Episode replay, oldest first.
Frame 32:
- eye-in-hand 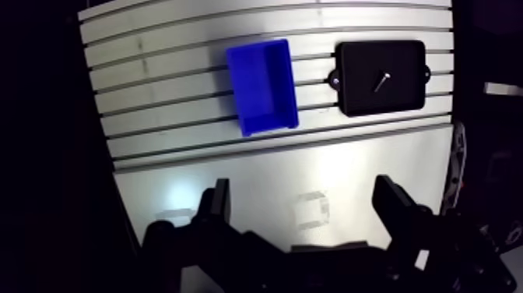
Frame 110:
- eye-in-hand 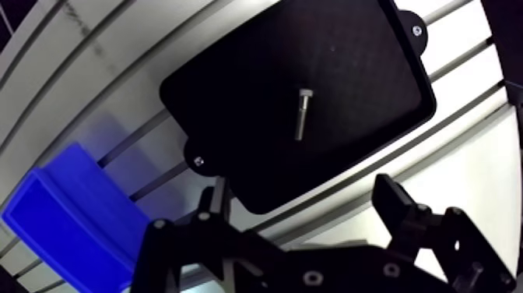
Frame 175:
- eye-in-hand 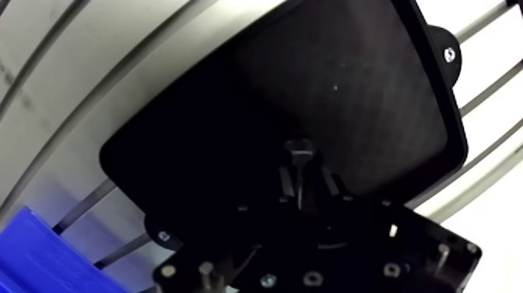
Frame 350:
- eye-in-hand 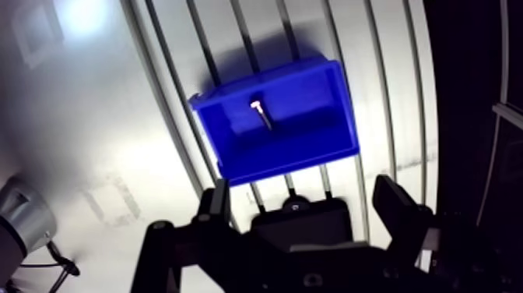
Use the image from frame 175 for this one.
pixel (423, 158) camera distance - 18.0 cm.
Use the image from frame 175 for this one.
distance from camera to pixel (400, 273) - 7.8 cm.
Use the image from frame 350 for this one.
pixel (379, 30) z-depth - 31.0 cm.
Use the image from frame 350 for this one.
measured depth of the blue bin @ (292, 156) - 33.3 cm.
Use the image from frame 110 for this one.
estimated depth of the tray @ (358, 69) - 22.9 cm.
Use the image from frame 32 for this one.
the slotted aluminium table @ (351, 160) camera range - 62.1 cm.
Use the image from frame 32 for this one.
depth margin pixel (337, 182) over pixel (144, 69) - 10.2 cm.
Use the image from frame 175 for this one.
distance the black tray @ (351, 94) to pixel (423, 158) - 7.4 cm.
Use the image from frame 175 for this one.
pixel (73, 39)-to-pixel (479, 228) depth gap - 6.1 cm.
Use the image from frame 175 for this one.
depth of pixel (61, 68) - 15.4 cm.
